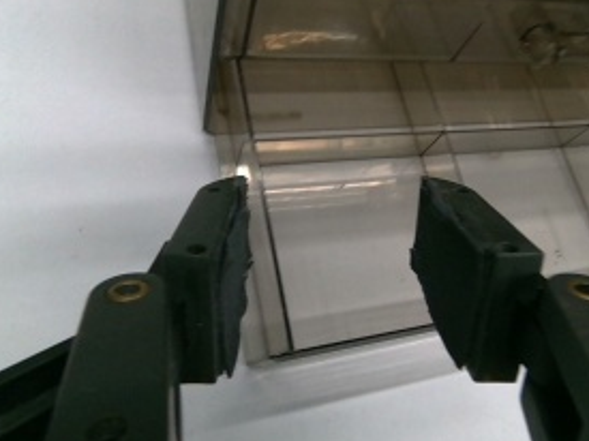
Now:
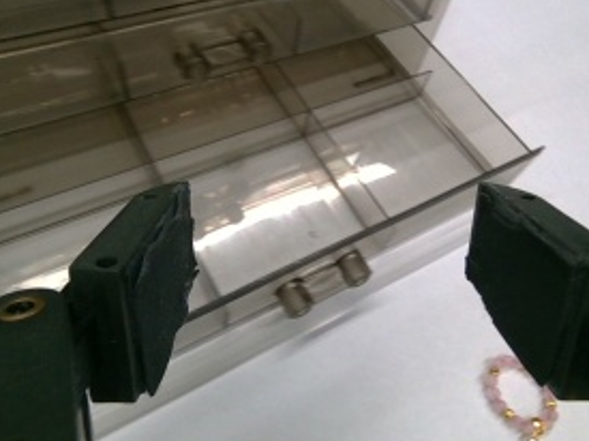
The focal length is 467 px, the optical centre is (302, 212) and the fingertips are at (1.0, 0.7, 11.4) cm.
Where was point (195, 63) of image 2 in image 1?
[549, 46]
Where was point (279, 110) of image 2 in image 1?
[538, 109]
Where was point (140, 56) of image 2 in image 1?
[486, 21]
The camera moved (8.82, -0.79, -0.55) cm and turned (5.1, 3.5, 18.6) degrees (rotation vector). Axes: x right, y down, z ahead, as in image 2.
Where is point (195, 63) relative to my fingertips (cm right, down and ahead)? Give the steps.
Same point in image 1: (549, 46)
Lens distortion: small
Corrected for the turn = (549, 46) rotated by (-5.1, -3.5, -18.6) degrees = (452, 34)
Shift in x = 452 - 195 = 257 px
Pixels from centre = 452 - 302 = 150 px
Depth = (focal length · move right - pixels from centre · move ahead) / shift = (467 · 8.82 - 150 · (-0.55)) / 257 = (4118.94 - (-82.5)) / 257 = 4201.44 / 257 = 16.3 cm
Right of the camera = (x - centre x) · depth / focal length = (195 - 302) · 16.3 / 467 = -3.7 cm
Down from the camera = (y - centre y) · depth / focal length = (63 - 212) · 16.3 / 467 = -5.2 cm
From the fingertips = (right, down, depth) - fingertips = (-3.7, -5.2, 16.3) - (1.0, 0.7, 11.4) = (-4.7, -5.9, 4.9) cm
Between the fingers? no
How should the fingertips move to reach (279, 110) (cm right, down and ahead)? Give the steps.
Same point in image 1: (538, 109)
Lens distortion: small
Corrected for the turn = (538, 109) rotated by (-5.1, -3.5, -18.6) degrees = (463, 92)
Shift in x = 463 - 279 = 184 px
Pixels from centre = 463 - 302 = 161 px
Depth = (focal length · move right - pixels from centre · move ahead) / shift = (467 · 8.82 - 161 · (-0.55)) / 184 = (4118.94 - (-88.55)) / 184 = 4207.49 / 184 = 22.9 cm
Right of the camera = (x - centre x) · depth / focal length = (279 - 302) · 22.9 / 467 = -1.1 cm
Down from the camera = (y - centre y) · depth / focal length = (110 - 212) · 22.9 / 467 = -5.0 cm
From the fingertips = (right, down, depth) - fingertips = (-1.1, -5.0, 22.9) - (1.0, 0.7, 11.4) = (-2.1, -5.7, 11.5) cm
Between the fingers? no
